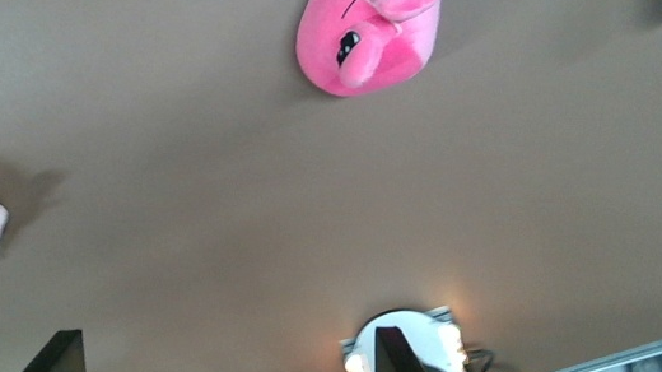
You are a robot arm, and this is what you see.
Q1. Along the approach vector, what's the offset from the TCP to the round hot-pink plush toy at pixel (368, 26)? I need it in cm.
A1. ~32.7 cm

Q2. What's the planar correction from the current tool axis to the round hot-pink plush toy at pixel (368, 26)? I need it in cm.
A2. 11.5 cm to the right; 14.8 cm up

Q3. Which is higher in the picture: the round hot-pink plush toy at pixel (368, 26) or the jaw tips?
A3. the round hot-pink plush toy at pixel (368, 26)

